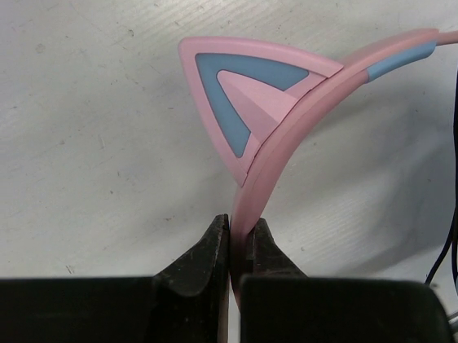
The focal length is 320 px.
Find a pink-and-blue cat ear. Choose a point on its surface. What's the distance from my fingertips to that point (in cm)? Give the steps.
Where the fingertips would meet: pixel (243, 224), depth ≈ 14.9 cm
Pink-and-blue cat ear: pixel (247, 84), depth ≈ 10.6 cm
Forward = object depth − fingertip depth = 10.6 − 14.9 = -4.3 cm
Right of the fingertips ≈ 0.3 cm
Down from the fingertips ≈ -5.1 cm
Straight-line distance = √(forward² + right² + down²) = √((-4.3)² + 0.3² + (-5.1)²) = 6.7 cm
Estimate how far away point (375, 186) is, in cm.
20.6
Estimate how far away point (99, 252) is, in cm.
18.9
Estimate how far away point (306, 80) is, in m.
0.10
